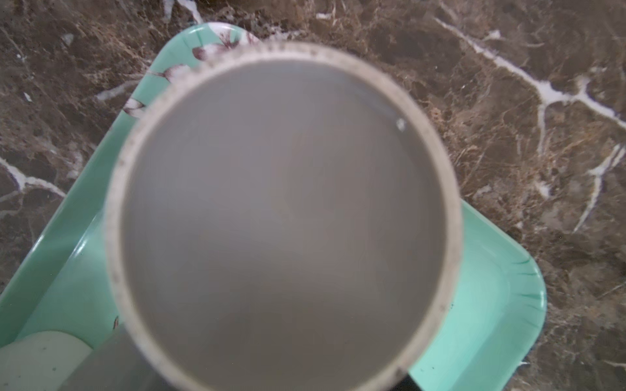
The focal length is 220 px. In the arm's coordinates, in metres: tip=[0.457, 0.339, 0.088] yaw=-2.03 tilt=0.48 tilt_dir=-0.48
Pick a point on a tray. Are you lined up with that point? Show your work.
Tray: at (57, 294)
Spot straight below the gripper: (312, 269)
Offset right in the image ~ -0.186 m
Offset up in the image ~ -0.017 m
Image right, in the arm's axes = (cos(yaw), sin(yaw)) = (cos(-2.03), sin(-2.03)) = (-0.443, -0.896)
Image up, in the arm's axes = (-sin(yaw), cos(yaw)) = (0.896, -0.443)
Move = offset right * image right + offset up * image up = -0.186 * (-0.443, -0.896) + (-0.017) * (0.896, -0.443) = (0.067, 0.174) m
New position = tip + move = (0.457, 0.339) + (0.067, 0.174) = (0.524, 0.513) m
Distance to move = sqrt(0.067**2 + 0.174**2) = 0.186 m
Lined up (within 0.02 m)? 0.186 >= 0.02, so no
